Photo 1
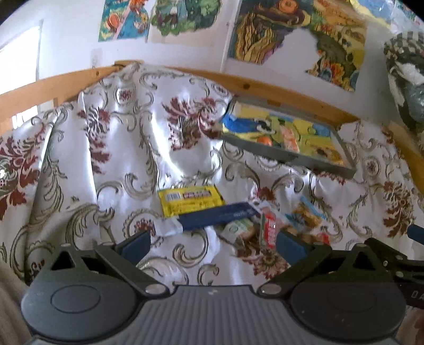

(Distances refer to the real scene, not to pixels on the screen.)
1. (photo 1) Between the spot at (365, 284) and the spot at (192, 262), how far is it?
22.7 cm
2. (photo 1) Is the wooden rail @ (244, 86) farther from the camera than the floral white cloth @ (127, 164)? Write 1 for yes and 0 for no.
1
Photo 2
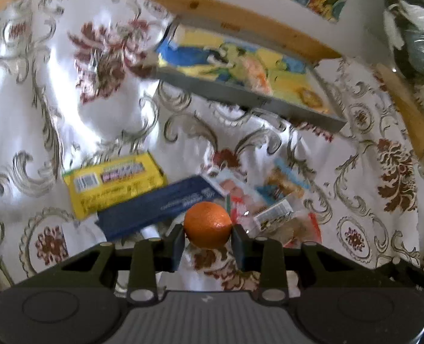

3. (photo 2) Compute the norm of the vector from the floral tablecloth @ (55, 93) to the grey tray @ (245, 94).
25.9 cm
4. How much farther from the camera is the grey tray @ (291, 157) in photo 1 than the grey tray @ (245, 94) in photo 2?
9.1 cm
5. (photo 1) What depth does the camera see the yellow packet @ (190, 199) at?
32.4 cm
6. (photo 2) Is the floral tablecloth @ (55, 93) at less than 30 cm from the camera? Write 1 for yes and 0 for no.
1
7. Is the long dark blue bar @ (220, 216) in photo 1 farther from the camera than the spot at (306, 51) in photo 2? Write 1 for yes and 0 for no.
0
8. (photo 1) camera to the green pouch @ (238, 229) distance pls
29.5 cm
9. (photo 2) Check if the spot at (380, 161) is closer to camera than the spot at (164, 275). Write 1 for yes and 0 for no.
0
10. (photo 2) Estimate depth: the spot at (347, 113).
42.8 cm
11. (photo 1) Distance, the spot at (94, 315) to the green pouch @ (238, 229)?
26.7 cm
